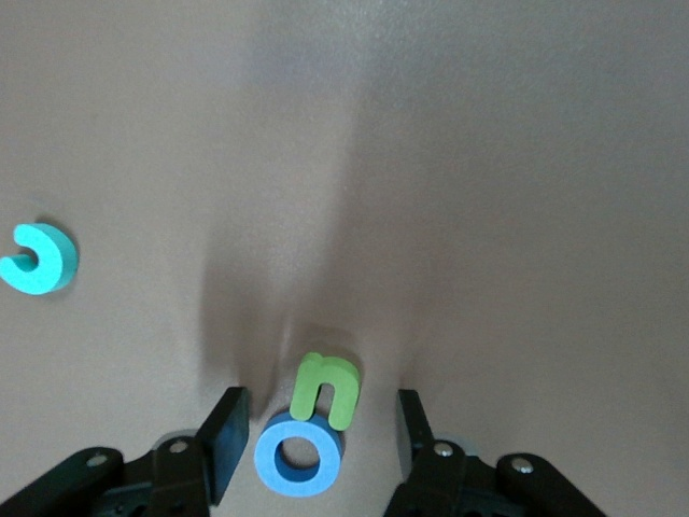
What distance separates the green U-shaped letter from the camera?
151 mm
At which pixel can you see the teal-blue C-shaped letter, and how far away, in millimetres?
(42,256), 147 mm
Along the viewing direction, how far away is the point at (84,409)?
165 mm
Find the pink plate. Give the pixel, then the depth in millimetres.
no pink plate in this image
